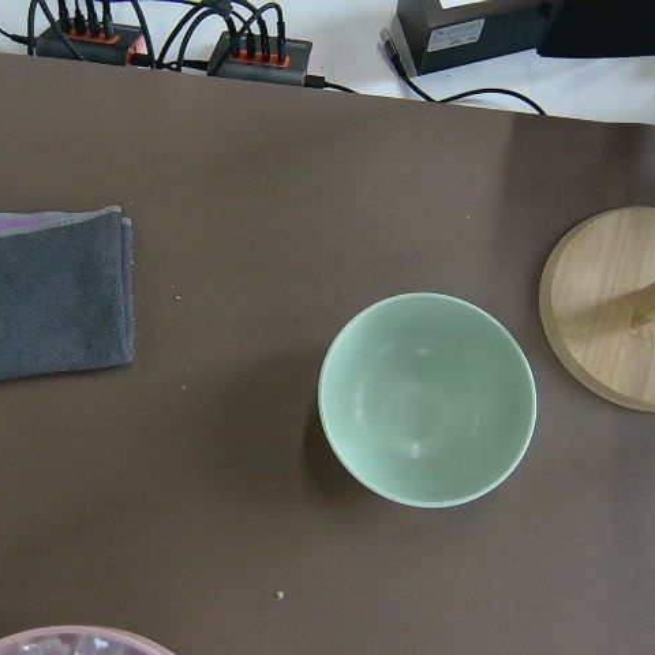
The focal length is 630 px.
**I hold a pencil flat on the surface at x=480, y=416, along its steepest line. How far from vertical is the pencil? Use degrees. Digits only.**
42

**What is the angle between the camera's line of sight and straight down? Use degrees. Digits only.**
14

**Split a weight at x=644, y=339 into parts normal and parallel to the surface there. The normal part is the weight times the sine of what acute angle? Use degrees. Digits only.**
88

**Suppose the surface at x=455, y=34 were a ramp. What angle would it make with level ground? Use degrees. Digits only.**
87

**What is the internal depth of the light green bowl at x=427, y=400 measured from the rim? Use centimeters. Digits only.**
4.6

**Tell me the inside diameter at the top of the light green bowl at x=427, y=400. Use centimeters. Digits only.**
12.3

